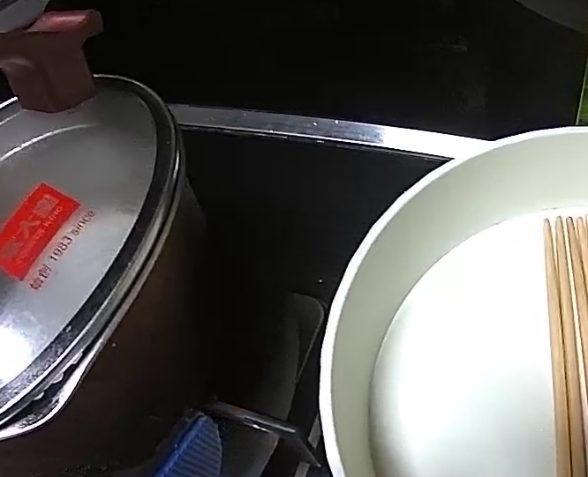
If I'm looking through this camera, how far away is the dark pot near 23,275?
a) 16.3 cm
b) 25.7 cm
a)
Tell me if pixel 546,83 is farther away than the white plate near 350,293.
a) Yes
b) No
a)
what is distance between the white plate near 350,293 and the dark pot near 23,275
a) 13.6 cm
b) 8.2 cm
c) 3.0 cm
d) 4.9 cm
a)
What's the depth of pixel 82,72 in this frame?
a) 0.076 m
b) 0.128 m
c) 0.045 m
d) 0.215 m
d)
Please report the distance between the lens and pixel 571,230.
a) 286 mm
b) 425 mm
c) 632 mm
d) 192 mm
a)
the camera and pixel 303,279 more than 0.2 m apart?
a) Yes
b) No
a)
